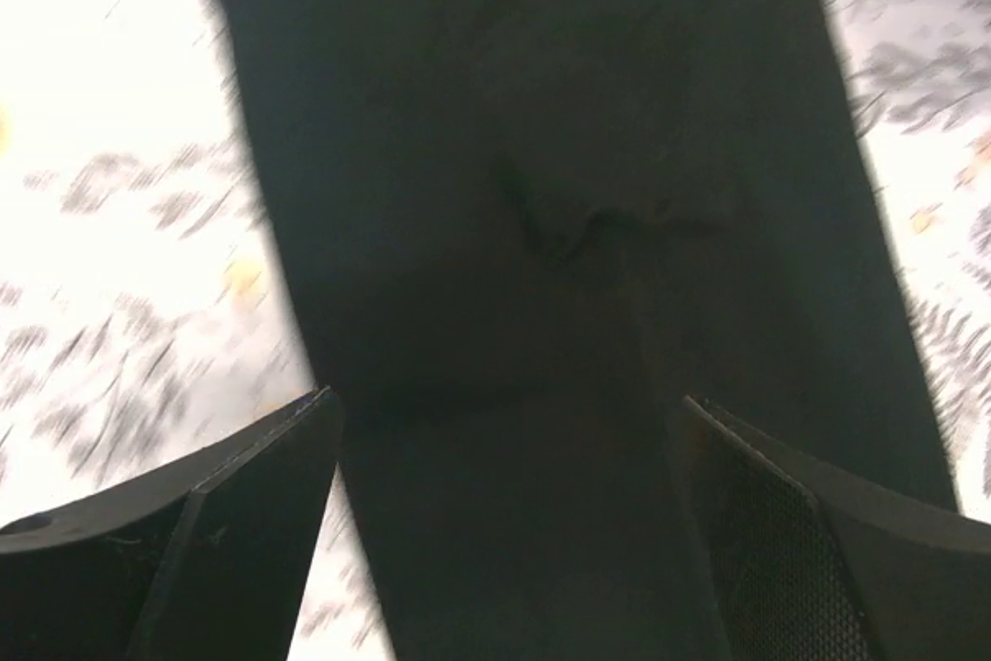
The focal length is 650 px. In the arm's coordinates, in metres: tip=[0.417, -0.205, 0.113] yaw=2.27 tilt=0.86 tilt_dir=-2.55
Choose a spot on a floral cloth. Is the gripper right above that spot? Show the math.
Floral cloth: at (148, 339)
Spot straight below the gripper: (476, 373)
Error right in the picture ≈ -0.119 m
Error up in the picture ≈ 0.012 m
Picture right, in the arm's axes = (cos(yaw), sin(yaw)) = (cos(2.27), sin(2.27)) = (-0.644, 0.765)
Picture up, in the arm's axes = (-sin(yaw), cos(yaw)) = (-0.765, -0.644)
Move = error right × picture right + error up × picture up = -0.119 × (-0.644, 0.765) + 0.012 × (-0.765, -0.644) = (0.067, -0.099) m
New position = tip + move = (0.417, -0.205) + (0.067, -0.099) = (0.484, -0.304) m
Distance to move = √(0.067² + (-0.099)²) = 0.120 m
Lined up (within 0.02 m)? 0.120 ≥ 0.02, so no
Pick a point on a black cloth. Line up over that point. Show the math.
Black cloth: at (567, 193)
Spot straight below the gripper: (476, 373)
Error right in the picture ≈ 0.031 m
Error up in the picture ≈ 0.065 m
Picture right, in the arm's axes = (cos(yaw), sin(yaw)) = (cos(2.27), sin(2.27)) = (-0.644, 0.765)
Picture up, in the arm's axes = (-sin(yaw), cos(yaw)) = (-0.765, -0.644)
Move = error right × picture right + error up × picture up = 0.031 × (-0.644, 0.765) + 0.065 × (-0.765, -0.644) = (-0.070, -0.018) m
New position = tip + move = (0.417, -0.205) + (-0.070, -0.018) = (0.347, -0.223) m
Distance to move = √((-0.070)² + (-0.018)²) = 0.072 m
Lined up before moving (within 0.02 m)? 0.072 ≥ 0.02, so no
